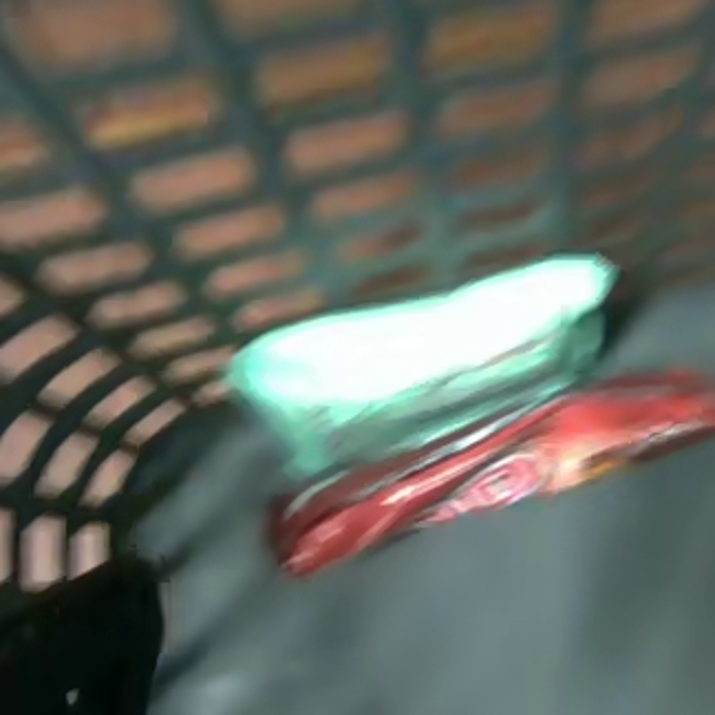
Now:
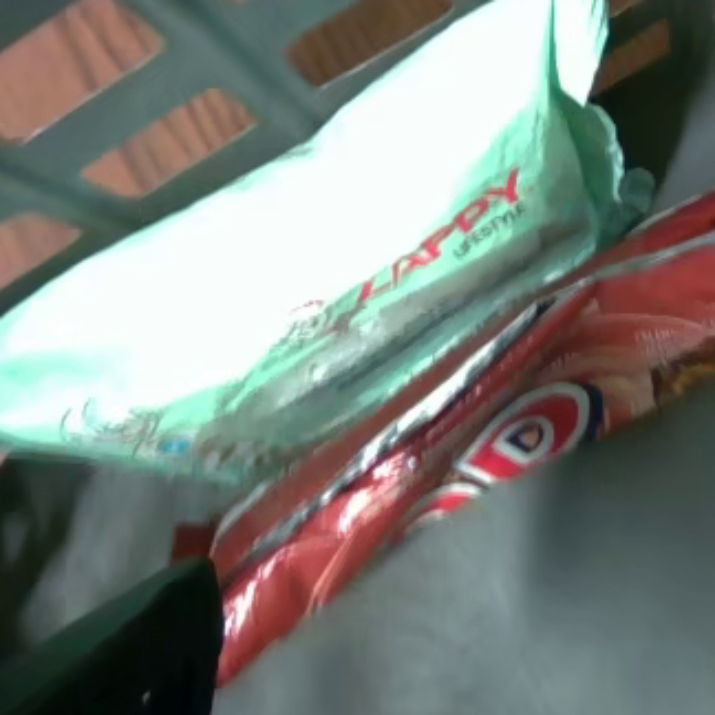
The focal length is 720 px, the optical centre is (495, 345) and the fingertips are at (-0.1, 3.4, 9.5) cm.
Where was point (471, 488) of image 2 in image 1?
[462, 506]
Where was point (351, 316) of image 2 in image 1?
[443, 385]
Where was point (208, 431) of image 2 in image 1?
[342, 426]
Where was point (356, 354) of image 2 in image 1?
[434, 405]
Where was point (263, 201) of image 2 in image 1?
[420, 319]
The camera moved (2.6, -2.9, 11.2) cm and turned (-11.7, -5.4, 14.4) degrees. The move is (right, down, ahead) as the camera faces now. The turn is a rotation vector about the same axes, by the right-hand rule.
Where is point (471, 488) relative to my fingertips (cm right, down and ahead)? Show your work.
Same point in image 1: (462, 506)
Lens distortion: small
With the camera's turn undone = (462, 506) rotated by (11.7, 5.4, -14.4) degrees = (551, 353)
Disparity in y = 353 - 488 = -135 px
Pixels from centre = 353 - 345 = 8 px
Depth = (focal length · move down - pixels from centre · move ahead) / disparity = (720 · (-2.9) - 8 · 11.2) / (-135) = (-2088 - 89.6) / (-135) = -2177.6 / (-135) = 16.1 cm
Right of the camera = (x - centre x) · depth / focal length = (471 - 495) · 16.1 / 720 = -0.5 cm
Down from the camera = (y - centre y) · depth / focal length = (488 - 345) · 16.1 / 720 = 3.2 cm
Offset = (right, down, depth) - fingertips = (-0.5, 3.2, 16.1) - (-0.1, 3.4, 9.5) = (-0.4, -0.2, 6.6) cm
Between the fingers? no
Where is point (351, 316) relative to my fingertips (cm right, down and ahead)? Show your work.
Same point in image 1: (443, 385)
Lens distortion: small
With the camera's turn undone = (443, 385) rotated by (11.7, 5.4, -14.4) degrees = (503, 242)
Disparity in x = 503 - 351 = 152 px
Pixels from centre = 503 - 495 = 8 px
Depth = (focal length · move right - pixels from centre · move ahead) / disparity = (720 · 2.6 - 8 · 11.2) / 152 = (1872 - 89.6) / 152 = 1782.4 / 152 = 11.7 cm
Right of the camera = (x - centre x) · depth / focal length = (351 - 495) · 11.7 / 720 = -2.3 cm
Down from the camera = (y - centre y) · depth / focal length = (316 - 345) · 11.7 / 720 = -0.5 cm
Offset = (right, down, depth) - fingertips = (-2.3, -0.5, 11.7) - (-0.1, 3.4, 9.5) = (-2.2, -3.9, 2.2) cm
Between the fingers? no
